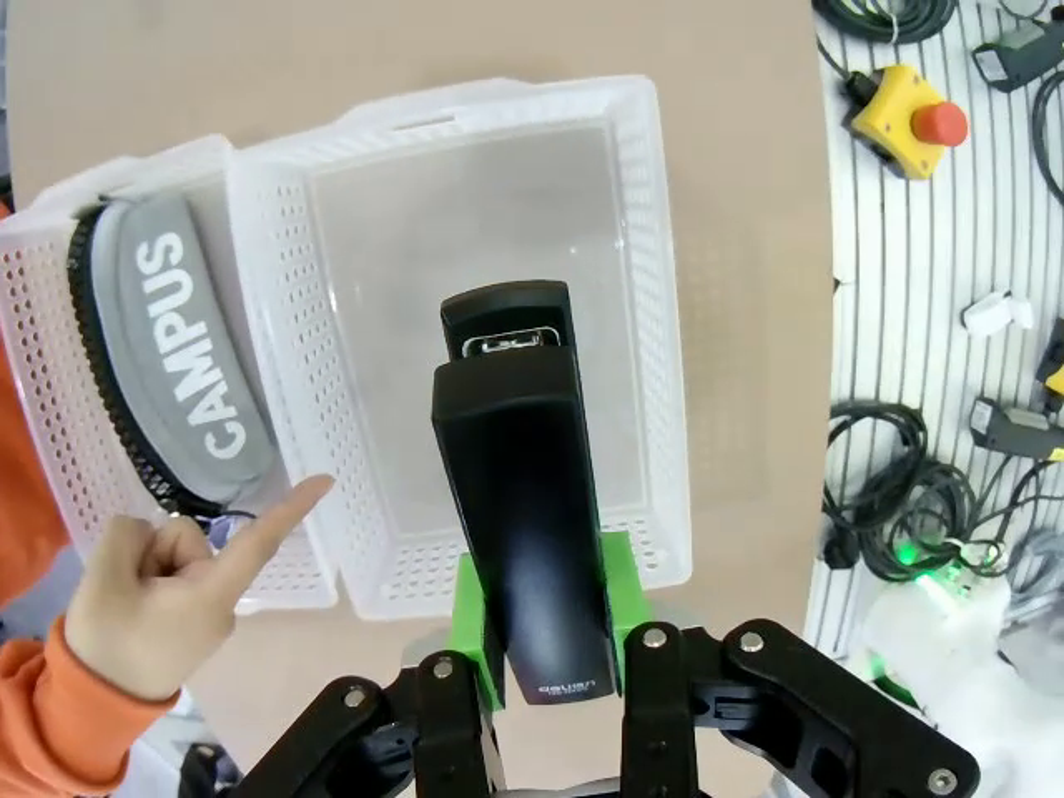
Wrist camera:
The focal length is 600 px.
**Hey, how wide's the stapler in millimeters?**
27 millimeters wide.

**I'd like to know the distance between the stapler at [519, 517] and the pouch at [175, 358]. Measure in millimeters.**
Looks like 309 millimeters.

